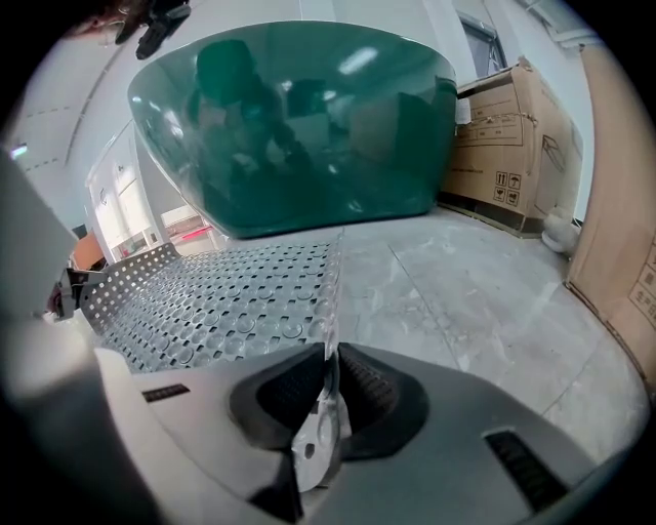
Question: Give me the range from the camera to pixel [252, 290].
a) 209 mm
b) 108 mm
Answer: a)

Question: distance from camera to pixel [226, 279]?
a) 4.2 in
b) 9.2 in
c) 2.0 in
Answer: b)

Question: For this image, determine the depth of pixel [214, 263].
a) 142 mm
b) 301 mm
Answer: b)

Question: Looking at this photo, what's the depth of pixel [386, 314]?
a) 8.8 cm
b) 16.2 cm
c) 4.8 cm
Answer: b)

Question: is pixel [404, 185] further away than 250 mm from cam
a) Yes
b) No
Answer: a)

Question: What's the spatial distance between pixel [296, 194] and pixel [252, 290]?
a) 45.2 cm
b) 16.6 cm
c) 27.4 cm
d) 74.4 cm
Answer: c)

